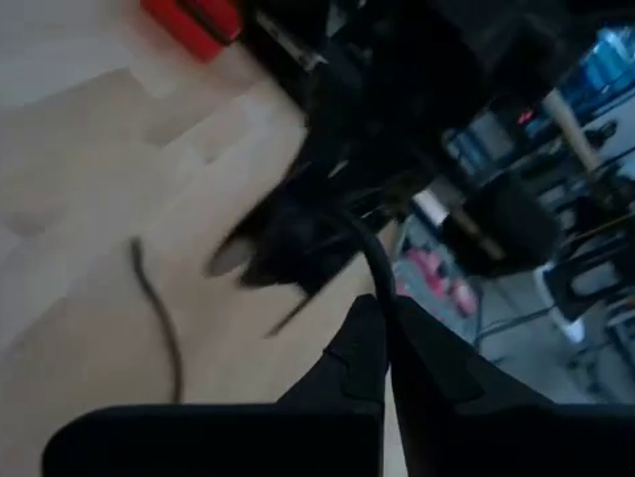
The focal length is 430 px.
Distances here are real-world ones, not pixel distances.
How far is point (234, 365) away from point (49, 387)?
0.138 m

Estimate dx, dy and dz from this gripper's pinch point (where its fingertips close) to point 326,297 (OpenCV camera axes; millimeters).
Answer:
(-7, 49, 389)

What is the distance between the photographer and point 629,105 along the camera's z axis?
3.898 metres

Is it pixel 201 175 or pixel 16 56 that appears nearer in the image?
pixel 16 56

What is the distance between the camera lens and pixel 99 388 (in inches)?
11.55

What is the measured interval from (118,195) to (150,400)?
0.560 ft

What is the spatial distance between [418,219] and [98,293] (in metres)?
0.530

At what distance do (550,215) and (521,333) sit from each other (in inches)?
123.05

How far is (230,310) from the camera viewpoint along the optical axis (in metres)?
0.398

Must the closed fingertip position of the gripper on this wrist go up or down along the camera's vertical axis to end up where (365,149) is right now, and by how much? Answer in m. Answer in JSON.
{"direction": "up", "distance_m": 0.059}

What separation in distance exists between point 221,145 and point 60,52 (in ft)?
0.548

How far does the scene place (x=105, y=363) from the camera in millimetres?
304

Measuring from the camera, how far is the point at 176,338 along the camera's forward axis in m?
0.348

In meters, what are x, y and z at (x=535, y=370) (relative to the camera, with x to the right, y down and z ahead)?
(1.467, 0.888, 2.791)

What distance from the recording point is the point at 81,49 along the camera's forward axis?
1.368 feet

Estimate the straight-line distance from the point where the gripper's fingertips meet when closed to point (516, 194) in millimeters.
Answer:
111

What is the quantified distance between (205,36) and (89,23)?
123 millimetres

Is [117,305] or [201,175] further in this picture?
[201,175]

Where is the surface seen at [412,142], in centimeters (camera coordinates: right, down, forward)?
(4.2, -4.2, 18.8)

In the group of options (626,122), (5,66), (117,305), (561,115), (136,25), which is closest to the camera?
(117,305)

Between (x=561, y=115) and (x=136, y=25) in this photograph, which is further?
(x=561, y=115)

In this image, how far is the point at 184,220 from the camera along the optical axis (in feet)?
1.339

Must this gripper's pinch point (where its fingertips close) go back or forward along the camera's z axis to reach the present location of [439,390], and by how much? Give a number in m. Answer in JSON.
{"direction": "back", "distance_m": 0.047}

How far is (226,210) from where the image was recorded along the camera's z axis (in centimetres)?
45.1

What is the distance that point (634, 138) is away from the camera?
3900 millimetres

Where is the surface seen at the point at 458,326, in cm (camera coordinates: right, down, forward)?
(21.7, 13.5, 64.6)

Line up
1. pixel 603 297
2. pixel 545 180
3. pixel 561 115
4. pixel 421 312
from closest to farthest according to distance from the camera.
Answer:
pixel 421 312 → pixel 603 297 → pixel 561 115 → pixel 545 180
